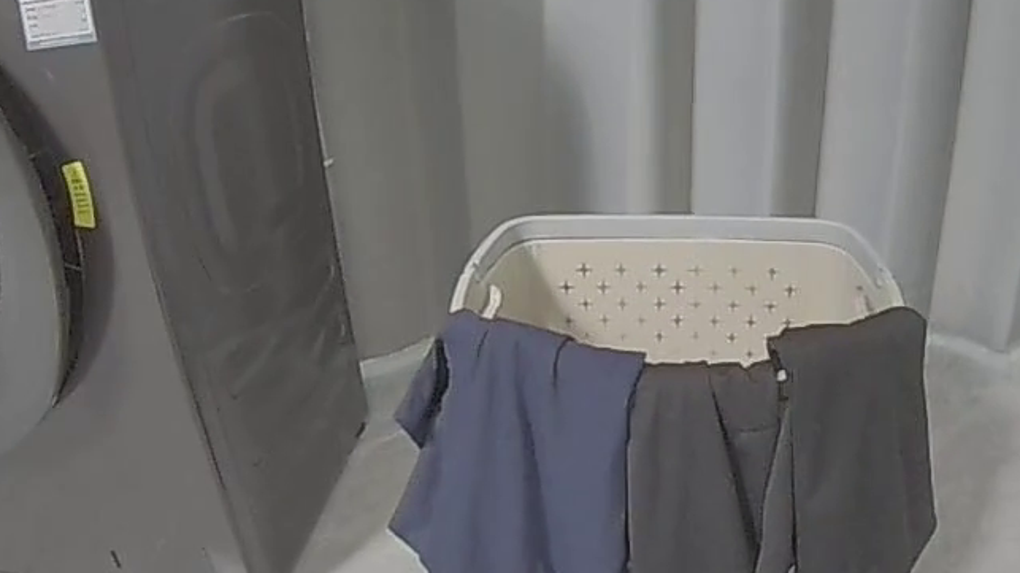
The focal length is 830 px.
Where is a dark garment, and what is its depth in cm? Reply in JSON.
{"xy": [701, 429], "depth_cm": 64.4}
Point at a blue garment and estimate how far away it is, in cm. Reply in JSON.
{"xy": [513, 505], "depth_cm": 67.5}
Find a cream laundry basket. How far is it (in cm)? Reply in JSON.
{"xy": [671, 284], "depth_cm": 89.5}
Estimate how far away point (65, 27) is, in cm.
53.4
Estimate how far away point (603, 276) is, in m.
0.895
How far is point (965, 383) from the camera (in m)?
1.202
